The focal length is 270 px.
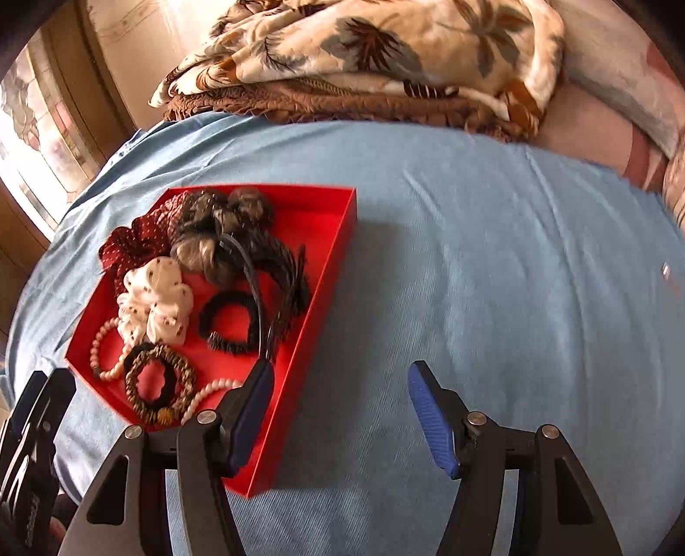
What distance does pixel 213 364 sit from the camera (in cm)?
17.4

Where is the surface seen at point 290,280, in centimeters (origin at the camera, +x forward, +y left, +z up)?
(17.3, 3.4, -0.2)

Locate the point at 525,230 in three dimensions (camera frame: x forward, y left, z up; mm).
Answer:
(223, -185, 51)

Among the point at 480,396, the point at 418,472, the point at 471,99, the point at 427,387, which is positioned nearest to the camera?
the point at 427,387

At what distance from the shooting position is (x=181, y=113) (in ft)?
1.607

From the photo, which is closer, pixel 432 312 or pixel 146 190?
pixel 432 312

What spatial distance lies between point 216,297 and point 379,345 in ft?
0.434

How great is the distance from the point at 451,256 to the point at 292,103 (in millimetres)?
391

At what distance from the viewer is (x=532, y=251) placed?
0.683 feet

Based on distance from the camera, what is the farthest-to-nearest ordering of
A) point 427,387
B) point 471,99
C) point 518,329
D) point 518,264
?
point 471,99 → point 518,264 → point 518,329 → point 427,387

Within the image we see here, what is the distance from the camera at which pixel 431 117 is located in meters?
0.361

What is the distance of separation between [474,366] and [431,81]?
1.286 feet

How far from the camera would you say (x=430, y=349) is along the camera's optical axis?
0.563 ft

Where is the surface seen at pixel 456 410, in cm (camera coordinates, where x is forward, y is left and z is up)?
(7.6, -3.9, -4.4)

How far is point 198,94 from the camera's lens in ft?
1.523

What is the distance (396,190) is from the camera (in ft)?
0.879

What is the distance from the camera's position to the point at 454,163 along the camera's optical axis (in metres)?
0.292

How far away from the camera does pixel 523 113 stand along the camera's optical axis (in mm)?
303

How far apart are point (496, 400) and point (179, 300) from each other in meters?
0.233

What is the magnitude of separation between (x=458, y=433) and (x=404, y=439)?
0.292 ft

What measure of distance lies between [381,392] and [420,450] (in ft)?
0.151

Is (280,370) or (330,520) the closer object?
(330,520)

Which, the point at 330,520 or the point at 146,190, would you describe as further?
the point at 146,190
